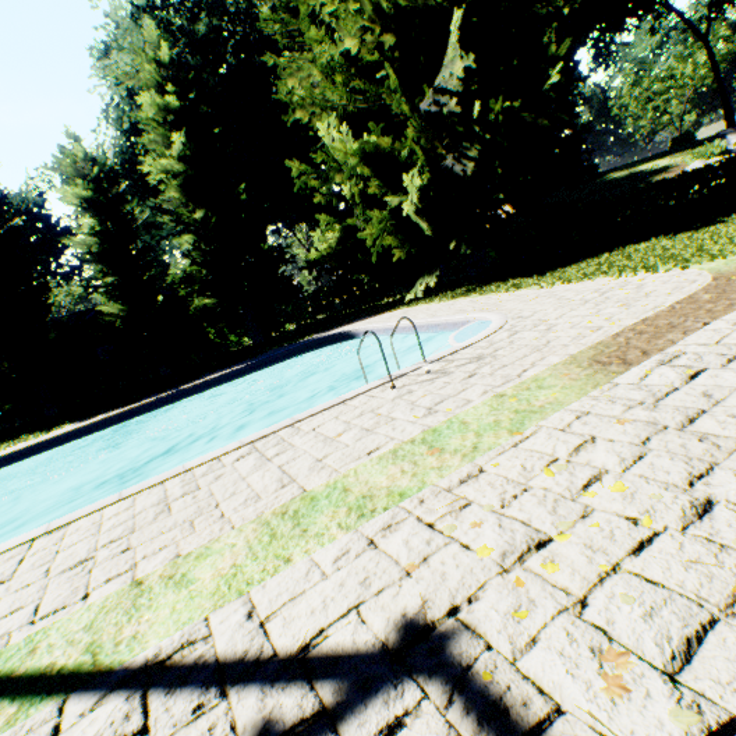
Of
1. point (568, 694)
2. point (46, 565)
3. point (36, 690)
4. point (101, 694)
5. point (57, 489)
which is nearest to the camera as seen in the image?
point (568, 694)

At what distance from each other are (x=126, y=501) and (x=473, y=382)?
4695 millimetres

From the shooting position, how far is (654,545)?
94.5 inches

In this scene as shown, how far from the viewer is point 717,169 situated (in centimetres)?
1743

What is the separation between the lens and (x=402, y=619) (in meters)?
2.39

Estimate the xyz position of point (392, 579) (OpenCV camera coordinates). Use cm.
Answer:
(14, 126, 271)

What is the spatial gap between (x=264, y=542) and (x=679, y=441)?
10.3 ft

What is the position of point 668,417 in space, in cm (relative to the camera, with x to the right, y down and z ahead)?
(232, 38, 362)

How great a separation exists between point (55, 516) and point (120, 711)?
1438cm

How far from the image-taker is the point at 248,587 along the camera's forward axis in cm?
304

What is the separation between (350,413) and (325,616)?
3807 millimetres

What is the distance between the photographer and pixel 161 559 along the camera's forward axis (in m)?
3.77

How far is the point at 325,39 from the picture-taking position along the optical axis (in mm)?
17780

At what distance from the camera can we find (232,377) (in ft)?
52.3

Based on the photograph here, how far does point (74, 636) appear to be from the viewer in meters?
3.07

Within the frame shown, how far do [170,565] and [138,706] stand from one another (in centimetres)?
141

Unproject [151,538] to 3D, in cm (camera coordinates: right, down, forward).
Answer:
(-209, 164, 423)

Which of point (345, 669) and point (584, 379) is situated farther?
point (584, 379)

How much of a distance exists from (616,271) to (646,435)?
29.4 feet

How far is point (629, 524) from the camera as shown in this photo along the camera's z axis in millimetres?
2597

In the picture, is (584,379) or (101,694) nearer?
(101,694)

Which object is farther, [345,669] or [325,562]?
[325,562]

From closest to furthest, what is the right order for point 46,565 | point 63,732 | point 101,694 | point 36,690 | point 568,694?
point 568,694, point 63,732, point 101,694, point 36,690, point 46,565
